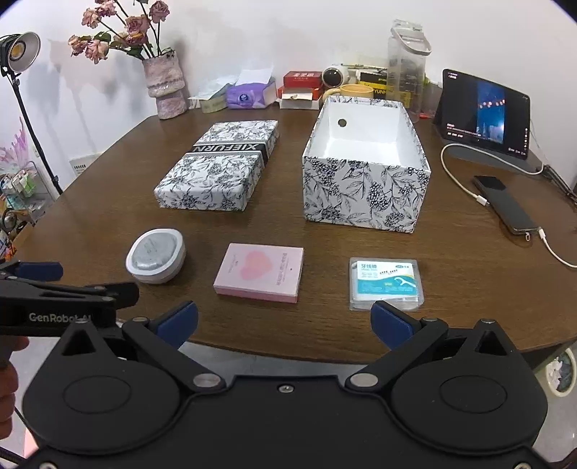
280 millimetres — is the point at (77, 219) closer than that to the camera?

No

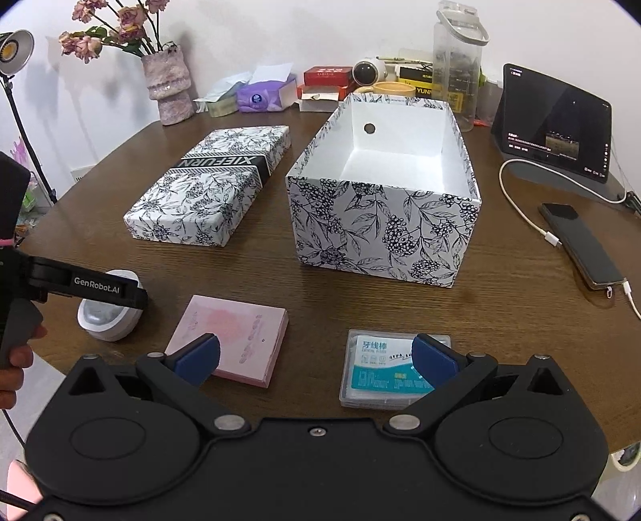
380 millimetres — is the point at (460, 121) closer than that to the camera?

No

